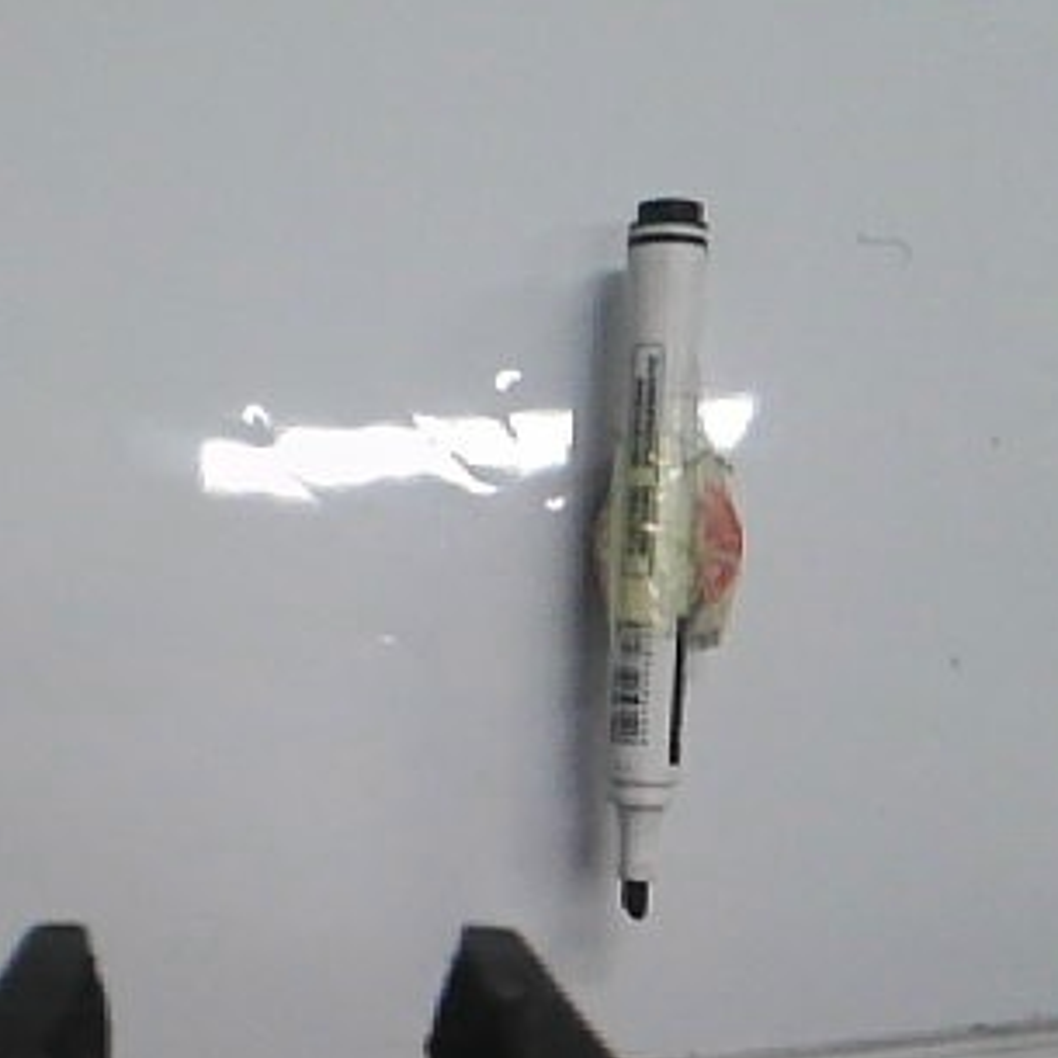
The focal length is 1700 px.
**Question:** real length of the marker near (646, 546)? Give it in m. Just the number.
**Answer:** 0.139

**Question:** Distance of the marker near (646, 546) from the lens? Give it in m. Just the number.
**Answer:** 0.327

**Question:** Edge to edge, how wide is the marker near (646, 546)? Give it in m. Just the number.
**Answer:** 0.016

